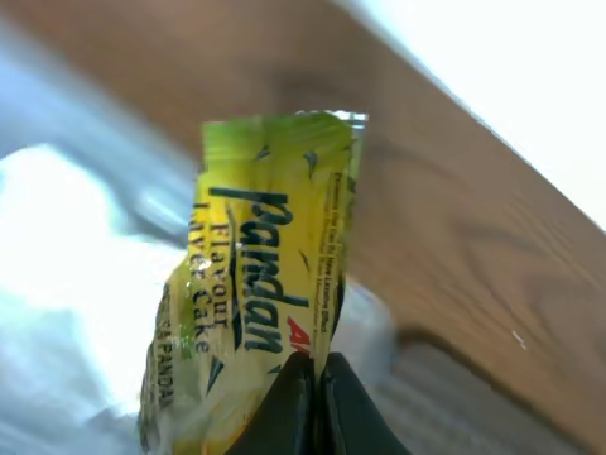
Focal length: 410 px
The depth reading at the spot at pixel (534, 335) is 14.2 inches.
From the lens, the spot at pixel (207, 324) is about 4.0 inches away.
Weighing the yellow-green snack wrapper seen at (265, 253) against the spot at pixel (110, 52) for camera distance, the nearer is the yellow-green snack wrapper seen at (265, 253).
